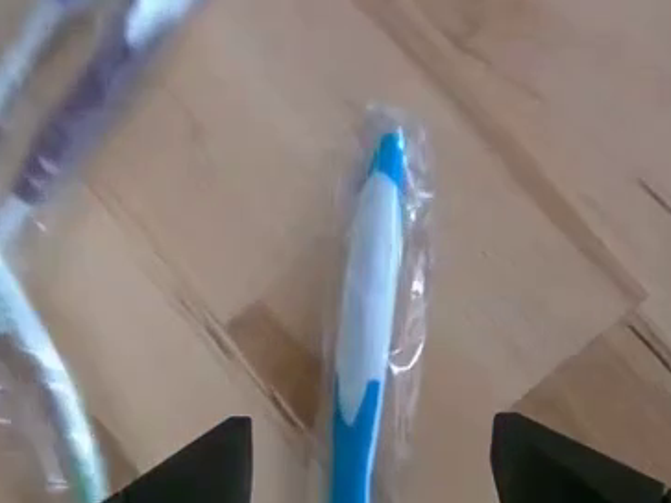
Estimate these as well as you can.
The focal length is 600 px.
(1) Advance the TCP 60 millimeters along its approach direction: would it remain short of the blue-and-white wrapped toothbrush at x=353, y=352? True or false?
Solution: false
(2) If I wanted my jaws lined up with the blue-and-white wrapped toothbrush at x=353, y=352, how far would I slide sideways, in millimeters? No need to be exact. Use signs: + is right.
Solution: -4
